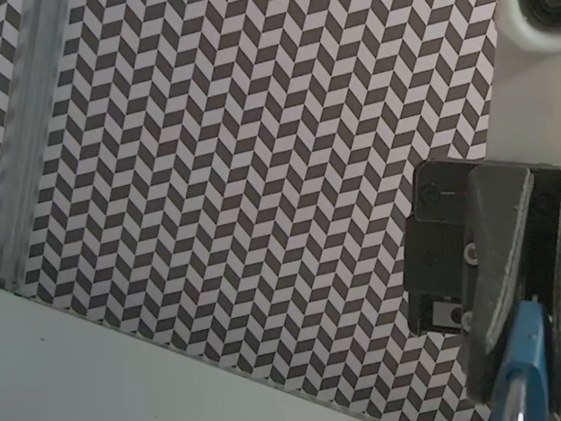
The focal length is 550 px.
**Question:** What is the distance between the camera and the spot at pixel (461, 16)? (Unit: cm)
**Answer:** 64.5cm

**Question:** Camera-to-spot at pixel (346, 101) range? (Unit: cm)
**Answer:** 73.0cm

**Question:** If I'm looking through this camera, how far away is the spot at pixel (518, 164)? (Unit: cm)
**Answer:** 17.0cm

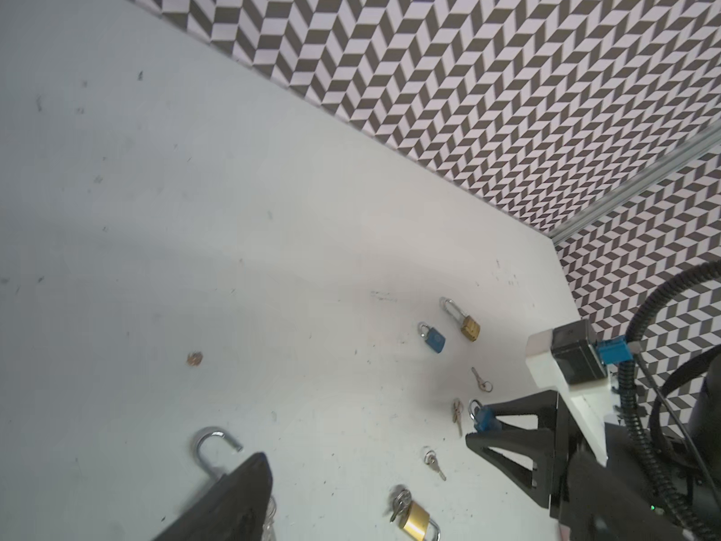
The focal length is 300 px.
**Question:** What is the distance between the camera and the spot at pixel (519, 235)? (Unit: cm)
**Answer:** 67.3cm

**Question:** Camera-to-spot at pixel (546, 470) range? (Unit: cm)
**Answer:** 19.9cm

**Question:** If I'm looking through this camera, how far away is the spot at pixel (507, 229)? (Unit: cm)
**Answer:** 65.3cm

